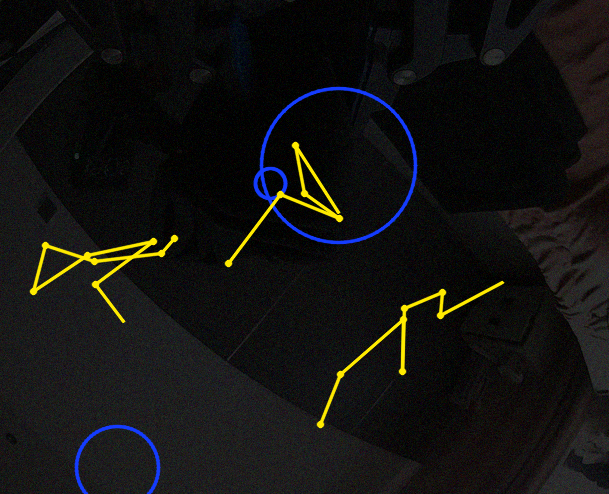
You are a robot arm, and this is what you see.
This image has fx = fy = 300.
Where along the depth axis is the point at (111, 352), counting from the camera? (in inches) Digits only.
39.6
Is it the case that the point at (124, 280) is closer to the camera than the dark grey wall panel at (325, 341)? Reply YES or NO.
YES
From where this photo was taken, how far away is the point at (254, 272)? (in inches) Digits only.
46.4
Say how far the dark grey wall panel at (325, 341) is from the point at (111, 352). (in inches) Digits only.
35.6
